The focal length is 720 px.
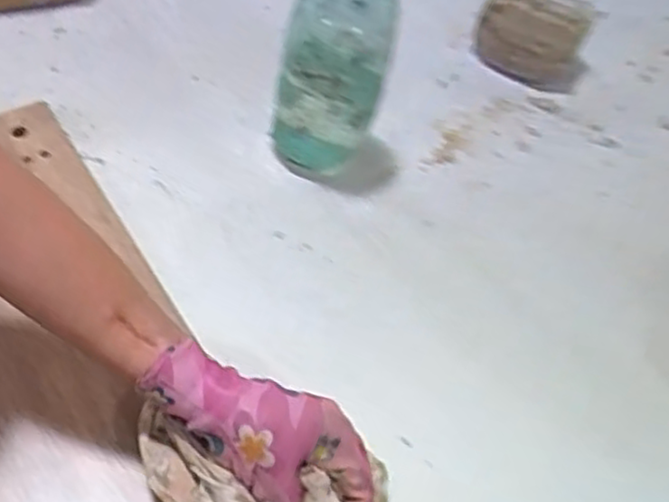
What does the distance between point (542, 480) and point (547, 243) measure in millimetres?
214

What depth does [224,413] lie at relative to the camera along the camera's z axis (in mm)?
392

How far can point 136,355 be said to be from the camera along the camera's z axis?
393mm

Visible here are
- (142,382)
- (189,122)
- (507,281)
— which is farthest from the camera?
(189,122)

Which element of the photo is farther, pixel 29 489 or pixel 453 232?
pixel 453 232

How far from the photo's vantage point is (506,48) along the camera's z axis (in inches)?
30.52

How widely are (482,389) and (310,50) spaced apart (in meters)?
0.284

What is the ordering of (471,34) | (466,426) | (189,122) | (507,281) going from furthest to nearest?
1. (471,34)
2. (189,122)
3. (507,281)
4. (466,426)

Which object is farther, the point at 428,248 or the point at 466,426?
the point at 428,248

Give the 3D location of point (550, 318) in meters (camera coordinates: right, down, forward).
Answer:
(0.161, 0.056, 0.593)

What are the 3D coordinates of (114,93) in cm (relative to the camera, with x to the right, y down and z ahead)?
(-21.5, -15.1, 69.5)

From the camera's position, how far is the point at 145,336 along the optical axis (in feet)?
1.310

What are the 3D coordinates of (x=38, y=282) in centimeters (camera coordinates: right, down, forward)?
(-16.1, 1.7, 36.9)

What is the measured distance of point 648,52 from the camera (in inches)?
33.02

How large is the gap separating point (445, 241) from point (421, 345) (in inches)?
4.43

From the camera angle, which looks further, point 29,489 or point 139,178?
point 139,178

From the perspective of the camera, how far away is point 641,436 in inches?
21.39

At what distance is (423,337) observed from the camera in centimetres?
56.4

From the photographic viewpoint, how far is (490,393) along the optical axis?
0.543m

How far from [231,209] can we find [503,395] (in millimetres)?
262

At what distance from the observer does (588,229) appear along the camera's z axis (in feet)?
2.204

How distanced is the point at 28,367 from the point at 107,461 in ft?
0.305

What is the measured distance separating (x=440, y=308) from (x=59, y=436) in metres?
0.306
